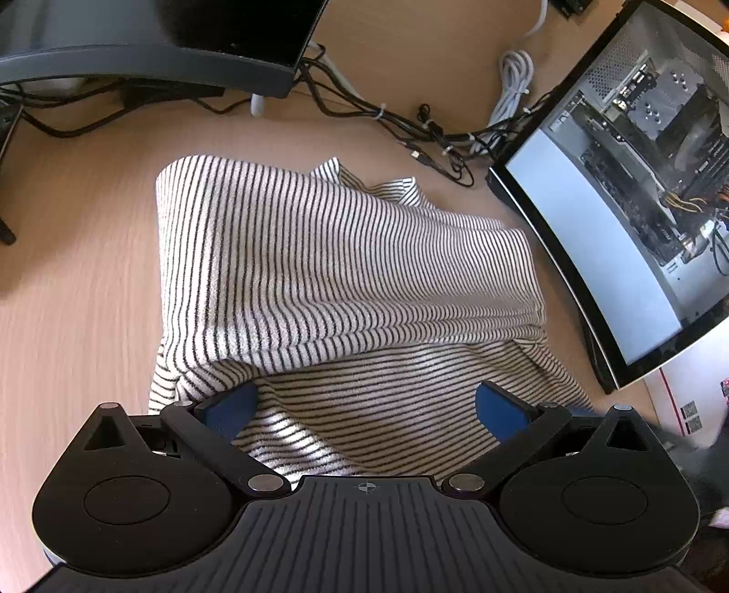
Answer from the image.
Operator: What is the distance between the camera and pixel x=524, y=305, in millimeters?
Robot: roughly 257 mm
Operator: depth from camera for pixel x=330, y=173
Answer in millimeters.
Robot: roughly 223 mm
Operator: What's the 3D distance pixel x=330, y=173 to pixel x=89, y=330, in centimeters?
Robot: roughly 17.9 cm
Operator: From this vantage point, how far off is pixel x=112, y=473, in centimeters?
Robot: roughly 5.0 cm
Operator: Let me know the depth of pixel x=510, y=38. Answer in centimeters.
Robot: roughly 33.1 cm
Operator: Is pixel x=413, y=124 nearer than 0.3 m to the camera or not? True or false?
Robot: false
